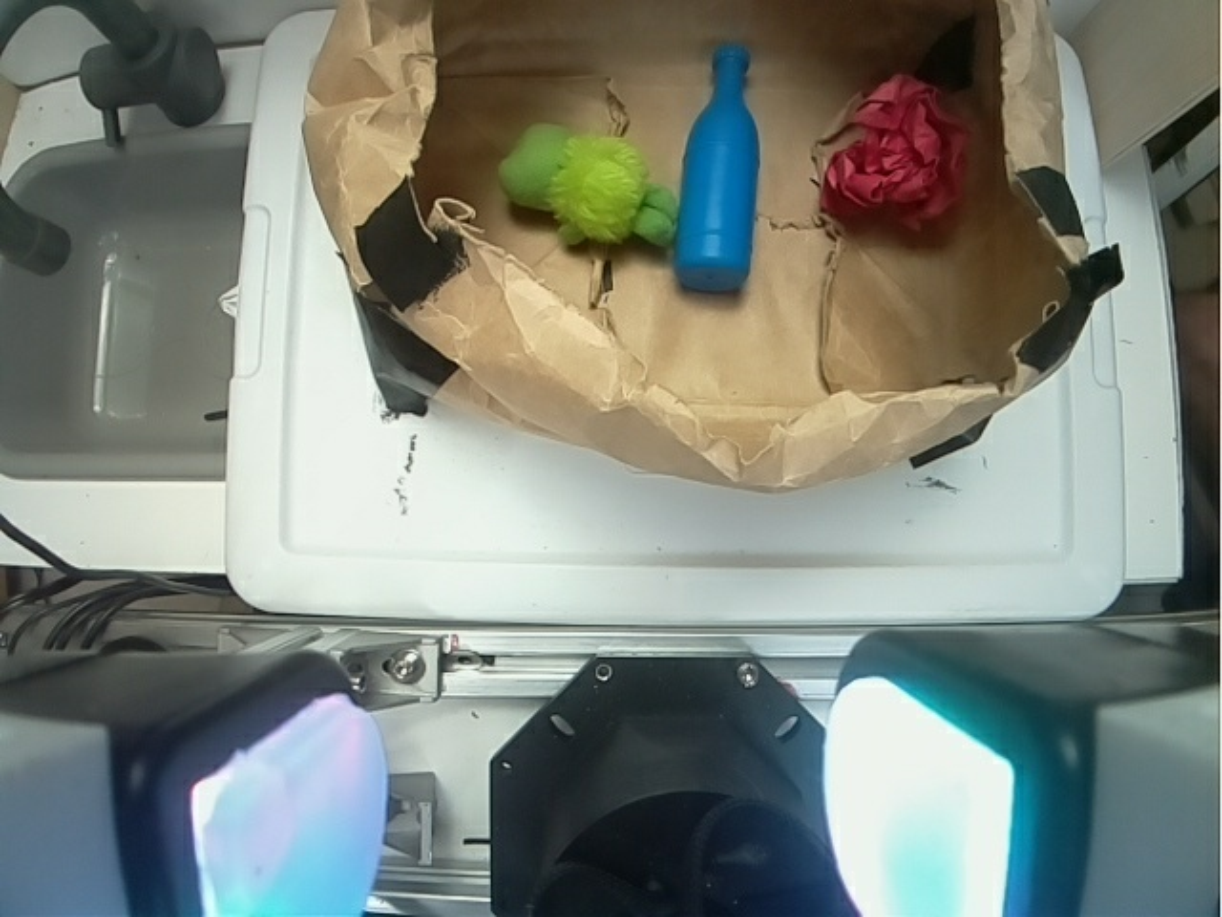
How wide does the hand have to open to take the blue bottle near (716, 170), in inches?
1.3 in
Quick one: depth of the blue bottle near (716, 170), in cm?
That's 26.1 cm.
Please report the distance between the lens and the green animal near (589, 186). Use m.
The depth is 0.245 m.
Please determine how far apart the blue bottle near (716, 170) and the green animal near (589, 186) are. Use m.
Just about 0.058 m.
